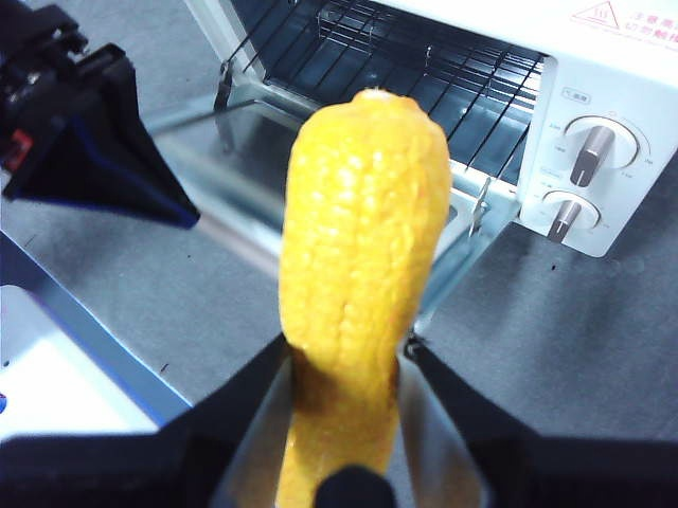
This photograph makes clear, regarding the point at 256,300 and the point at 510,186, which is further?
the point at 256,300

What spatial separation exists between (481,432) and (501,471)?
0.014 meters

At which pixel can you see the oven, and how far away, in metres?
(593, 118), 0.241 metres

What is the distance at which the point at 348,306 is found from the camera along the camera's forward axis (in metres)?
0.106

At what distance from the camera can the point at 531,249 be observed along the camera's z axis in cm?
39.3

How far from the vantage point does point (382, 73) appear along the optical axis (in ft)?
1.559

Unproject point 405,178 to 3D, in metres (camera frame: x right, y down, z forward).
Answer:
(0.012, -0.015, 0.096)

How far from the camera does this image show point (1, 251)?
1.676 ft

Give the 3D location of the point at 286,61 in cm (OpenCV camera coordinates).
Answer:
(-5.8, -18.3, 45.8)

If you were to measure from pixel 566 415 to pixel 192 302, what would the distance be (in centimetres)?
31.9

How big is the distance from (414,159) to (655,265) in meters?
0.353

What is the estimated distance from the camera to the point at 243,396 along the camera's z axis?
9.2cm

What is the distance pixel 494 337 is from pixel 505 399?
47 millimetres

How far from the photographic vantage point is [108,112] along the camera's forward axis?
0.225m

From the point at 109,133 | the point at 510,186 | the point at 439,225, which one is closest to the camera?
the point at 439,225

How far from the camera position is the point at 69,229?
49.8 cm

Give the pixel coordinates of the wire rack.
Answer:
(381,64)

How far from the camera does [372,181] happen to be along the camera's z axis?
95 mm

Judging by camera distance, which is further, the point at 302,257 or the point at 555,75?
the point at 555,75

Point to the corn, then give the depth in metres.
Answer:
(355, 266), 0.102 metres

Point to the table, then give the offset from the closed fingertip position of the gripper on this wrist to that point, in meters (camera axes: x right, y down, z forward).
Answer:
[572, 339], offset (0.169, 0.039, 0.227)
